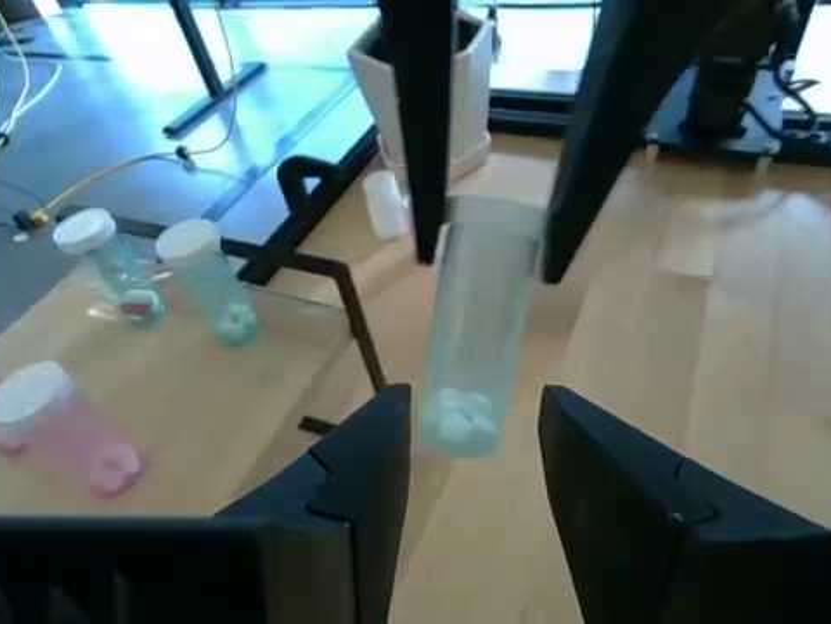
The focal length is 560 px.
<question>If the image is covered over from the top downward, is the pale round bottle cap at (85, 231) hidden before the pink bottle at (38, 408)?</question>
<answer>yes</answer>
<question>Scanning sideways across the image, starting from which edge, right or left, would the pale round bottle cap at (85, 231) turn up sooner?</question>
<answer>left</answer>
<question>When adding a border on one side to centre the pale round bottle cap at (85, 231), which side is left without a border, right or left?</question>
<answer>right</answer>
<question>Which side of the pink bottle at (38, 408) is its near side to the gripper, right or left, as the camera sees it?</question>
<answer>right</answer>
